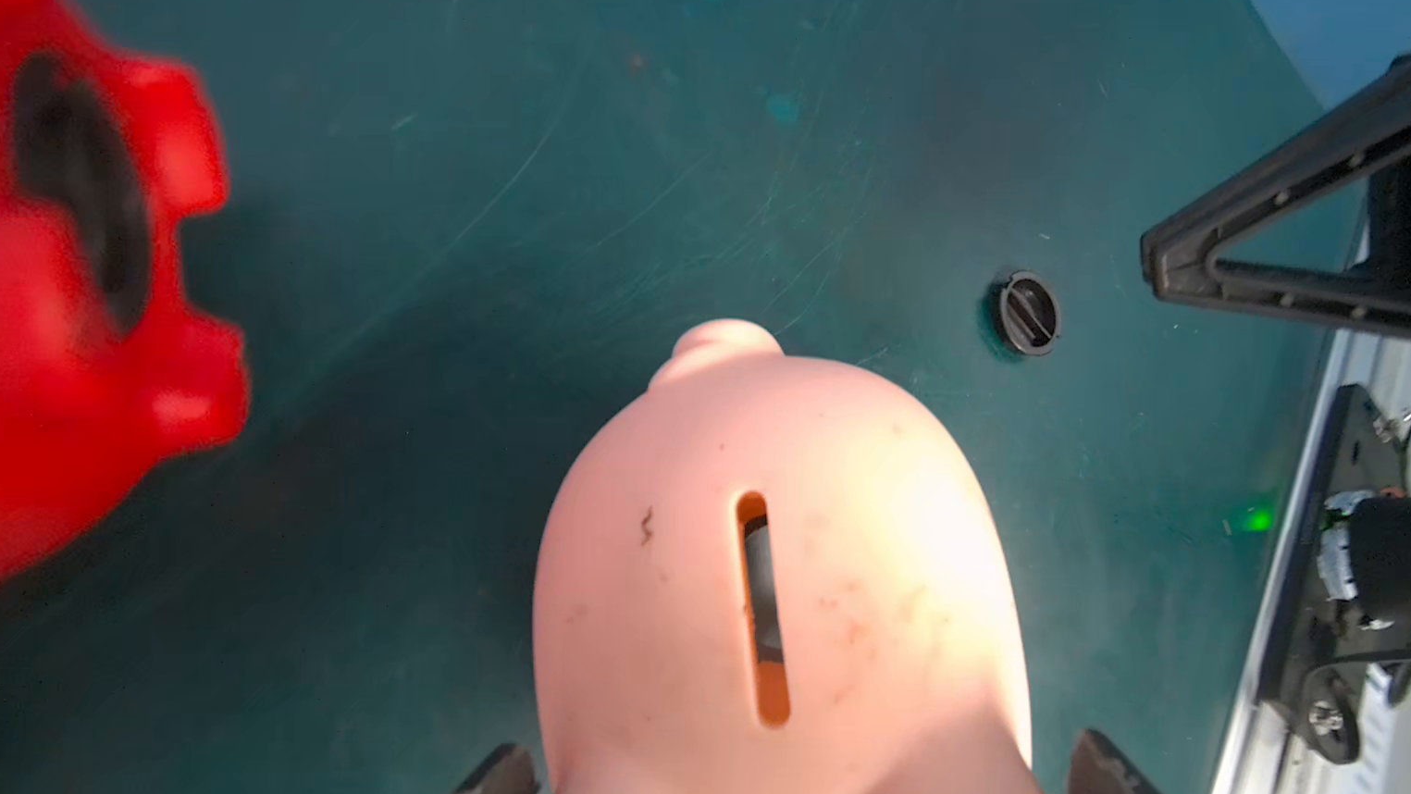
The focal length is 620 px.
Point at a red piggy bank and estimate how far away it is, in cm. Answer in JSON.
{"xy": [78, 376], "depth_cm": 9.5}
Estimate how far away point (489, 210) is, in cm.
17.9
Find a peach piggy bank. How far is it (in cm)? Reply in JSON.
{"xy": [781, 657], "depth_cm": 9.4}
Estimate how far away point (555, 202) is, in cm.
18.7
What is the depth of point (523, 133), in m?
0.186
